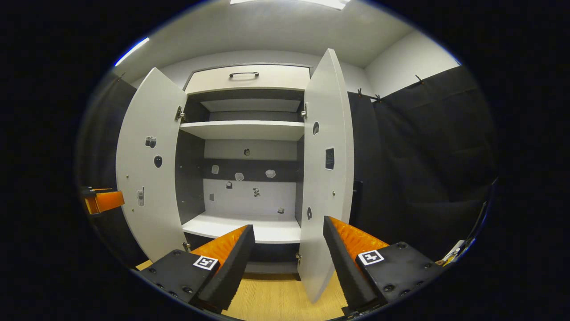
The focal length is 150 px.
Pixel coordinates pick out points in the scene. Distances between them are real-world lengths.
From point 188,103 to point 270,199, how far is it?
677 millimetres

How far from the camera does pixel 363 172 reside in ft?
3.173

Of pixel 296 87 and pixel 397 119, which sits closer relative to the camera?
pixel 296 87

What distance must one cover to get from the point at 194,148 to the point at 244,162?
10.98 inches

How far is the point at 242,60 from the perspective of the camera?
122.2 cm

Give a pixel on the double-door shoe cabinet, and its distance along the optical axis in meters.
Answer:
[249, 178], 0.732 meters

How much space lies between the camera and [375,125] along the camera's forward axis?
1.013 metres

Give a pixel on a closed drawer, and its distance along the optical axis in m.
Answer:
[247,76], 0.434 m

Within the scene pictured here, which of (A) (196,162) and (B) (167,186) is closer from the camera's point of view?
(B) (167,186)

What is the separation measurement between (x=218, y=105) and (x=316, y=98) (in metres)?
0.518

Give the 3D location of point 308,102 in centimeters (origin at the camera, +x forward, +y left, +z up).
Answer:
(41.0, -7.2, 22.1)

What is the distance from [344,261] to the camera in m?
0.069

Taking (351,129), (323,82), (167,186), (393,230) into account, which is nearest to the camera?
(351,129)

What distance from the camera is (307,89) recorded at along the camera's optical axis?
1.387 feet

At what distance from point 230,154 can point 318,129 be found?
549mm

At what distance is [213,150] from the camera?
708 mm

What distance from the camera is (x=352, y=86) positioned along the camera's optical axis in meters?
1.372

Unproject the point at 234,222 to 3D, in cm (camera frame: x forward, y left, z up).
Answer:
(59.6, 24.5, -31.5)

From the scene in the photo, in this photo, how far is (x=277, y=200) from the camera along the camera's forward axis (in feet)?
2.437
